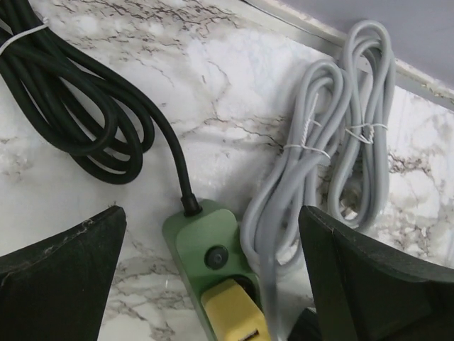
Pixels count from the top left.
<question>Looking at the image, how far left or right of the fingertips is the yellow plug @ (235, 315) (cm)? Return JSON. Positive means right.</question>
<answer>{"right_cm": 1.1}</answer>
